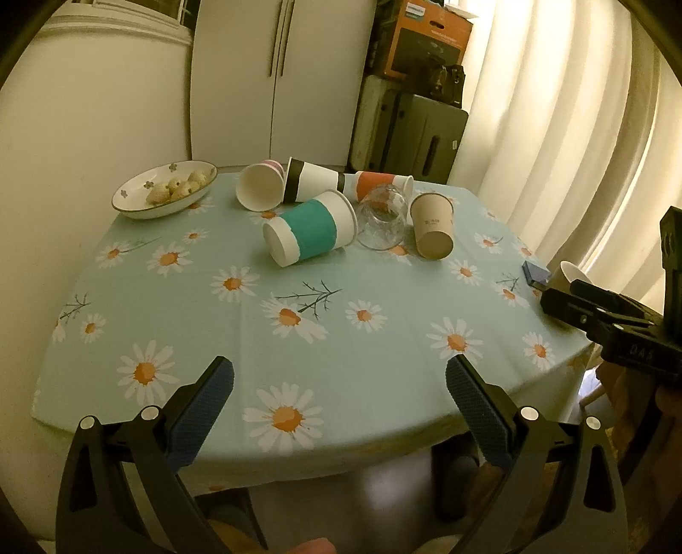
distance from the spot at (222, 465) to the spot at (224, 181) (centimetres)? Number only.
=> 46.4
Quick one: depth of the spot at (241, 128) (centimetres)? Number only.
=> 127.8
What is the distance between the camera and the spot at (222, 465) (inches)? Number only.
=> 5.7
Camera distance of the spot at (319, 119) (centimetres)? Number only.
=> 135.9
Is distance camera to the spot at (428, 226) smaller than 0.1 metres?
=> No
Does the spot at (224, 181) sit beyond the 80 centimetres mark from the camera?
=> No
